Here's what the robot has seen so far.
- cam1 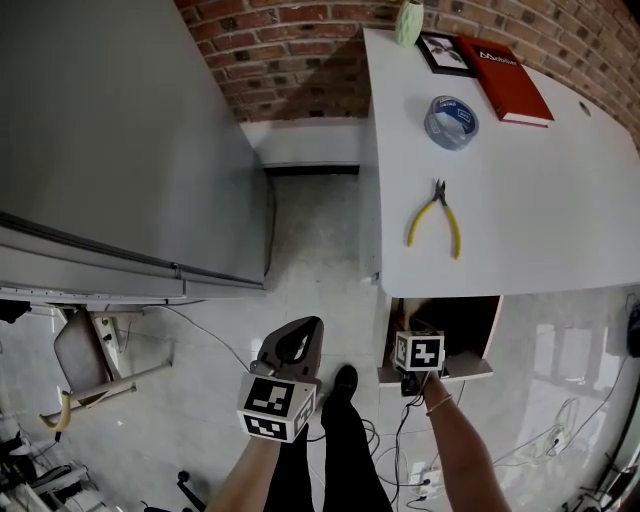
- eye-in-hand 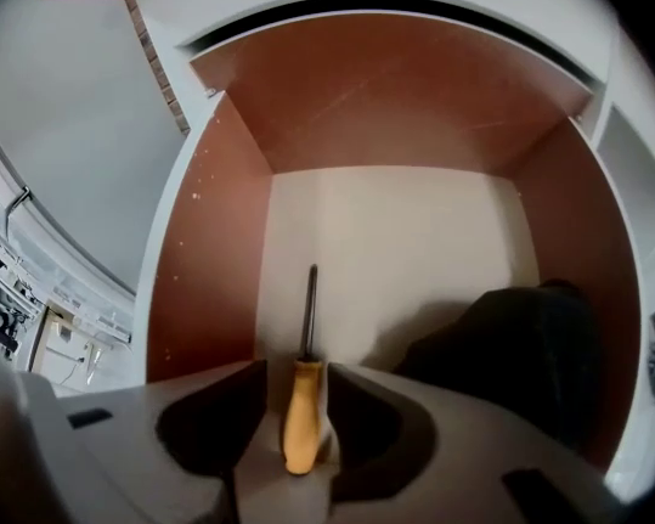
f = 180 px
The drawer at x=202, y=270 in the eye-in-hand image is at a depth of 0.090 metres.
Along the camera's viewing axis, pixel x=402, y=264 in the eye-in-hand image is 0.152 metres out.
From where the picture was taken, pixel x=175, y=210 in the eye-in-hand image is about 0.070 metres away.
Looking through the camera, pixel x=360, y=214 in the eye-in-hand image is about 0.168 metres away.
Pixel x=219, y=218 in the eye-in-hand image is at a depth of 0.105 metres.
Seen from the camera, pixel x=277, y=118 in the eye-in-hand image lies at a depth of 0.125 metres.
